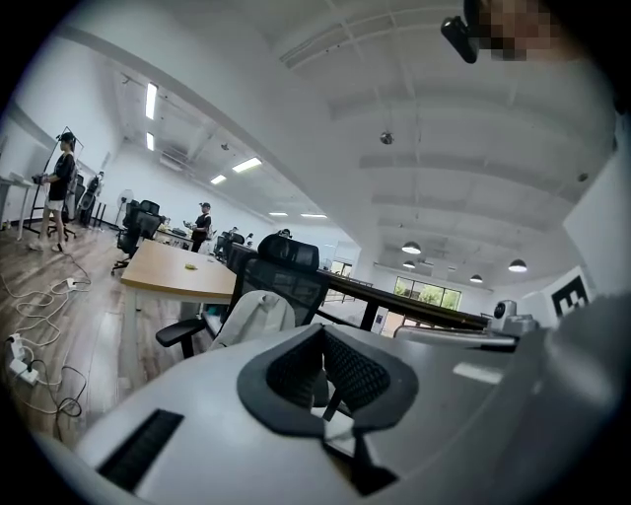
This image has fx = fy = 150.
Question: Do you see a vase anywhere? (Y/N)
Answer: N

